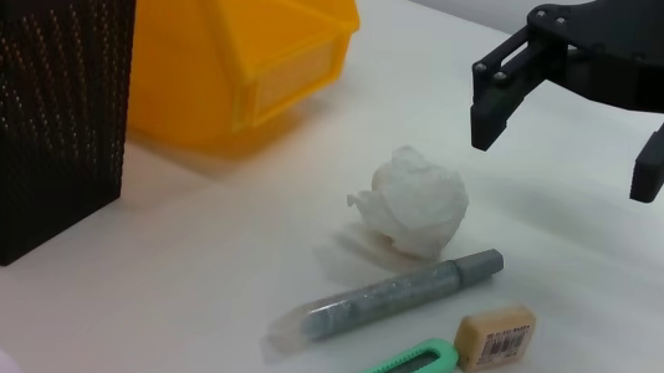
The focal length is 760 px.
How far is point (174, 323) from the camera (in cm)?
29.6
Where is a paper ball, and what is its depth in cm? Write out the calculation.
Pixel: (410, 204)
Edge pixels: (375, 174), (455, 232)
Span in the image = √((455 - 375)² + (232 - 174)²) = 99 px
Actual span ≈ 4.8 cm
Depth = focal length · actual span / span in the image = 760 · 4.8 / 99 = 36.8 cm
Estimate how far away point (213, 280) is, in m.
0.324
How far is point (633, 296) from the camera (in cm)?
39.9
